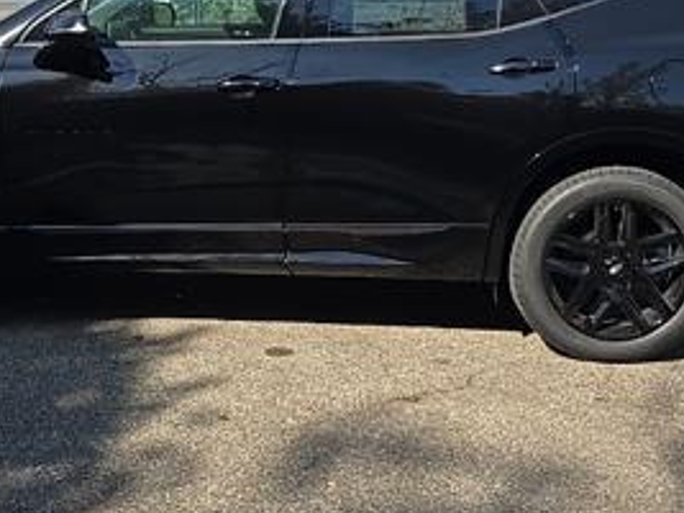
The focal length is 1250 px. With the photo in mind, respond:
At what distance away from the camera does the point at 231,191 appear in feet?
16.4

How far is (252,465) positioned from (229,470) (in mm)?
83

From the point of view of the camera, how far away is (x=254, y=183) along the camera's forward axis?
4.99m

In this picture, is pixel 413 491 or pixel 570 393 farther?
pixel 570 393

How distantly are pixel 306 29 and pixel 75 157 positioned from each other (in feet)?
3.50

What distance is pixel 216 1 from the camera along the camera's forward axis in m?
5.02

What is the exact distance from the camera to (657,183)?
16.5 ft

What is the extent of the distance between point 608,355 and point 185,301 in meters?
1.91

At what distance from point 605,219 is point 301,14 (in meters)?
1.47

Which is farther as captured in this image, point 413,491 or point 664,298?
point 664,298

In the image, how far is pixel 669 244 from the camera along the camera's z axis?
509 centimetres

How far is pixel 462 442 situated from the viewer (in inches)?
169

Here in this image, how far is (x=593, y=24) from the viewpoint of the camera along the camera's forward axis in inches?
197

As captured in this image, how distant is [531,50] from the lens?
497cm

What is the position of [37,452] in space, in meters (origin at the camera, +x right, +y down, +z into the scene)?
(-0.99, 0.63, 4.05)

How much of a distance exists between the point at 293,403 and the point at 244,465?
0.57 meters

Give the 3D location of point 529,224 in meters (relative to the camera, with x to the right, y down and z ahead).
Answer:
(0.74, -0.13, 5.06)

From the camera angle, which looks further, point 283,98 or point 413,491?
point 283,98

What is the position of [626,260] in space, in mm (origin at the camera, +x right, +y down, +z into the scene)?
(1128, 9, 5077)

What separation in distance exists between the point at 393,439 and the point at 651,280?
1.44 m

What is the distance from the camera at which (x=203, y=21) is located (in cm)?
500
